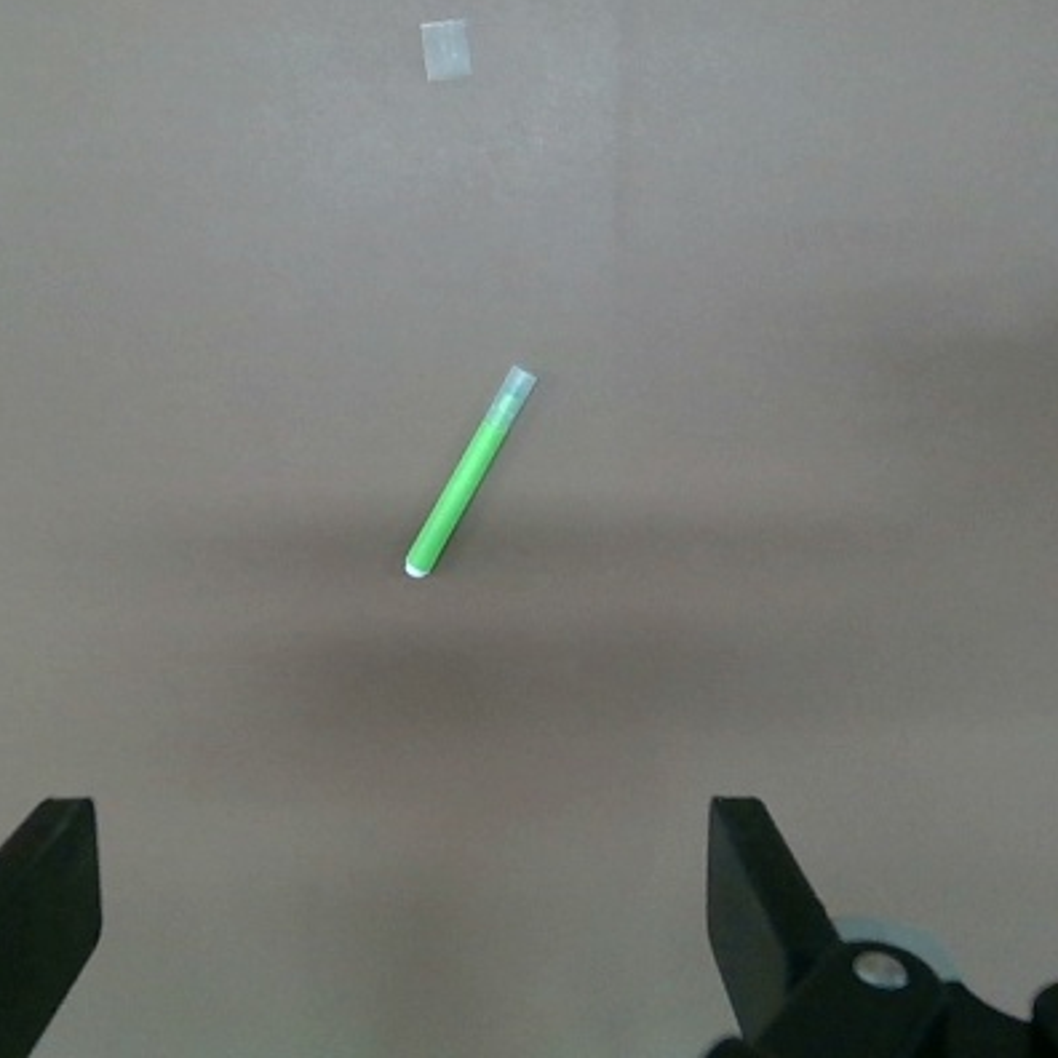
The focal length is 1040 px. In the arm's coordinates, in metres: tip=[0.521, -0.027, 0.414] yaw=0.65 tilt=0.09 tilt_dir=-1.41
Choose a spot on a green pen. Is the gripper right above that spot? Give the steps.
Green pen: at (476, 458)
Going straight down, the gripper lands at: (485, 410)
Offset right in the picture ≈ -0.005 m
Offset up in the picture ≈ -0.025 m
Picture right, in the arm's axes = (cos(yaw), sin(yaw)) = (cos(0.65), sin(0.65)) = (0.796, 0.605)
Picture up, in the arm's axes = (-sin(yaw), cos(yaw)) = (-0.605, 0.796)
Move = offset right × picture right + offset up × picture up = -0.005 × (0.796, 0.605) + (-0.025) × (-0.605, 0.796) = (0.011, -0.023) m
New position = tip + move = (0.521, -0.027) + (0.011, -0.023) = (0.532, -0.050) m
Length of the move = √(0.011² + (-0.023)²) = 0.025 m
Lined up (within 0.02 m)? 0.025 ≥ 0.02, so no
